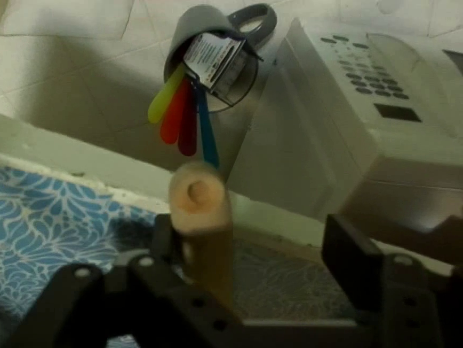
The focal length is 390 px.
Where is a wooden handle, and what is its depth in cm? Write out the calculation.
Position in the image: (198, 194)
Edges: (181, 238), (232, 233)
Apparent size = sqrt((232 - 181)^2 + (238 - 233)^2) = 51 px
Real size: about 2.0 cm
Distance from the camera = focal length * real size / apparent size = 390 * 2.0 / 51 = 15.3 cm
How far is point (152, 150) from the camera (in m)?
0.601
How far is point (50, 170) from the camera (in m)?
0.138
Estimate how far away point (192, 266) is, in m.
0.154
